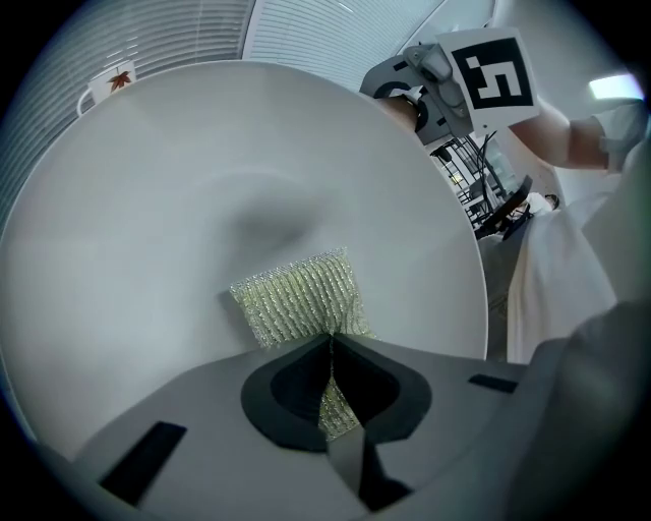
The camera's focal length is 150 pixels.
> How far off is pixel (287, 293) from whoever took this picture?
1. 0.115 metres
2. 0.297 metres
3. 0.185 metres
1
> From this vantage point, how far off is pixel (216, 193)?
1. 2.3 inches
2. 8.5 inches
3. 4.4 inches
3
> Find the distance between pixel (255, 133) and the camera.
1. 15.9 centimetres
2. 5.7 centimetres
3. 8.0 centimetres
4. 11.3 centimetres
4
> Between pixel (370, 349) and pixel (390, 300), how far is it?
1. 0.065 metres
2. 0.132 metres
1
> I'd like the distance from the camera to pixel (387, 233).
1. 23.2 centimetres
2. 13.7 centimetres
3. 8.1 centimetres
2
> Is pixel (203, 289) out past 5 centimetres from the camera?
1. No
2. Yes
2
